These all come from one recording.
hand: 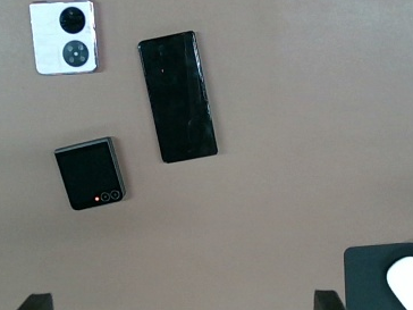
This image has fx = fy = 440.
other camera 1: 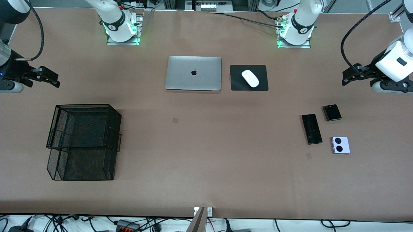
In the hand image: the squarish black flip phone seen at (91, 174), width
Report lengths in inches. 2.9 inches
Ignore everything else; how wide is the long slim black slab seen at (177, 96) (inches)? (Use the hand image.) 2.8 inches
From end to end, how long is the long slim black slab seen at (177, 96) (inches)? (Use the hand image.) 6.1 inches
